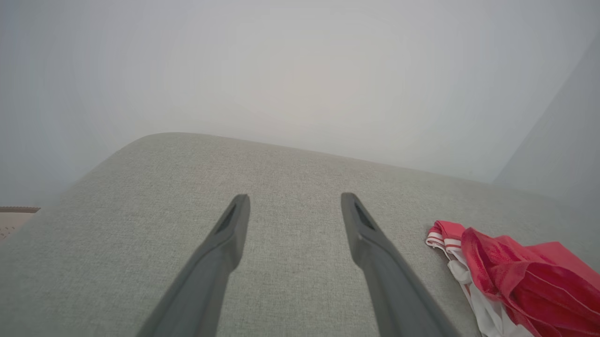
Prompt: What depth would a depth sensor at the camera report for point column 399, row 274 in centimetres?
Response: 6.2

Prompt: In three-dimensional space, how far apart are point column 399, row 274 and point column 294, row 216 in centimetres?
Response: 21.5

Prompt: What distance separates point column 196, row 151 from the camera in centimetres?
Response: 37.3

Prompt: Work out how far point column 341, row 166 is from the camera's viewpoint. Answer in centimetres.
Response: 36.7

Prompt: Say the depth of point column 500, row 92. Answer in centimetres.
Response: 59.6

